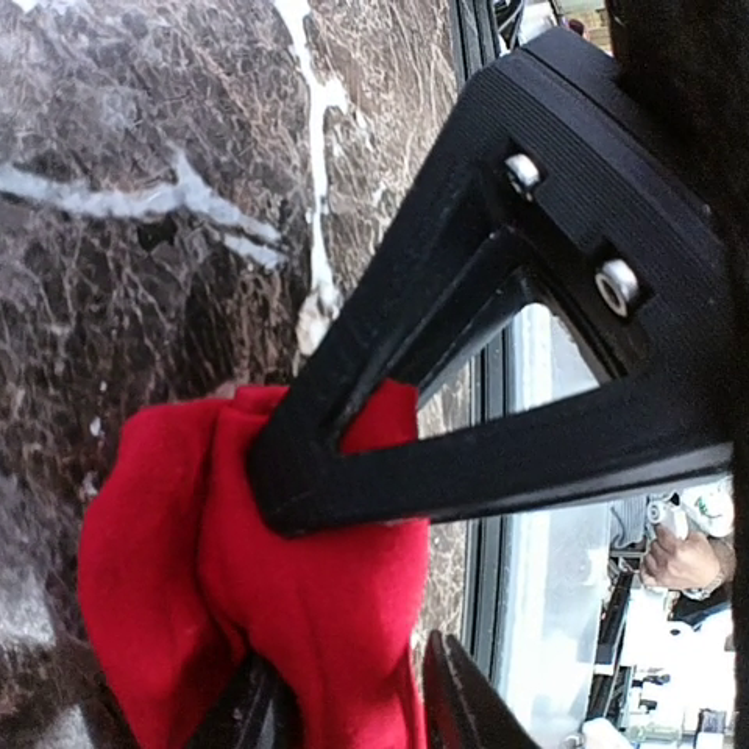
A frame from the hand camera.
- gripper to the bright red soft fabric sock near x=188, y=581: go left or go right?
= left
